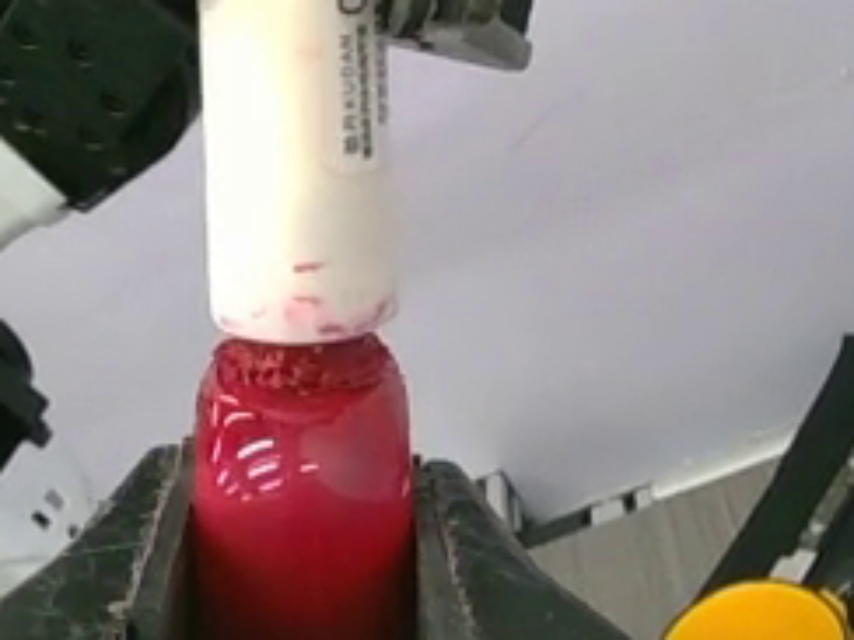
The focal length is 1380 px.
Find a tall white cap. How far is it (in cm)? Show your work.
Position in the image: (302, 215)
Opposite edges: (200, 70), (382, 63)
Apparent span = √((382 - 200)² + (70 - 63)²) = 182 px
Physical span ≈ 1.5 cm
Depth = focal length · physical span / apparent span = 1380 · 1.5 / 182 = 11.4 cm
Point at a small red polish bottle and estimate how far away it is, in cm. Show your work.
Position in the image: (302, 508)
Opposite edges: (211, 306), (393, 306)
Apparent span = 393 - 211 = 182 px
Physical span ≈ 1.6 cm
Depth = focal length · physical span / apparent span = 1380 · 1.6 / 182 = 12.1 cm
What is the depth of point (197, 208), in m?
0.802
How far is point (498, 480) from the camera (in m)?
0.906
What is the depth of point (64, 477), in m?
0.540
